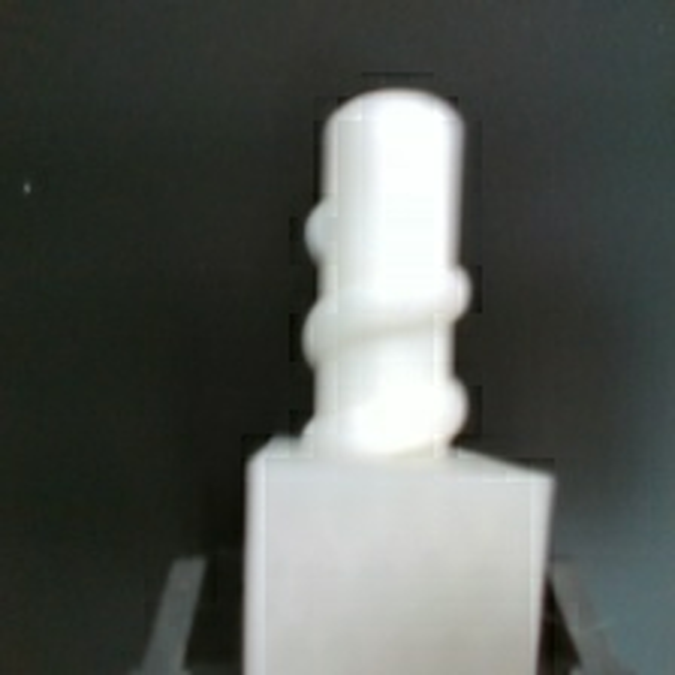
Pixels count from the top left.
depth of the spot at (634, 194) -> 8.9cm
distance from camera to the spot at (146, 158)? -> 8.3cm
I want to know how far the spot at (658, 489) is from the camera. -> 9.5cm
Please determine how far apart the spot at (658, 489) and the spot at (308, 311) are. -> 7.2cm
